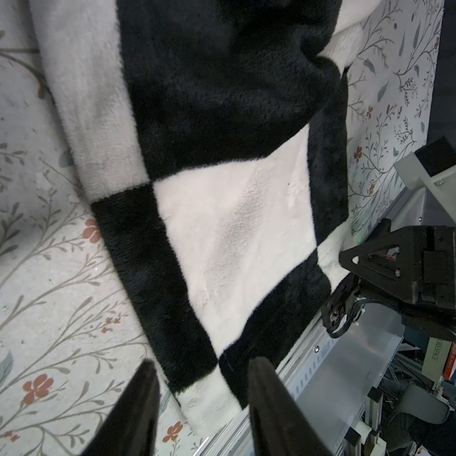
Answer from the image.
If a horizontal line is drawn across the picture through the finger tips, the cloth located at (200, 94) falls above it.
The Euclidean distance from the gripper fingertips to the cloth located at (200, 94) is 11.0 cm.
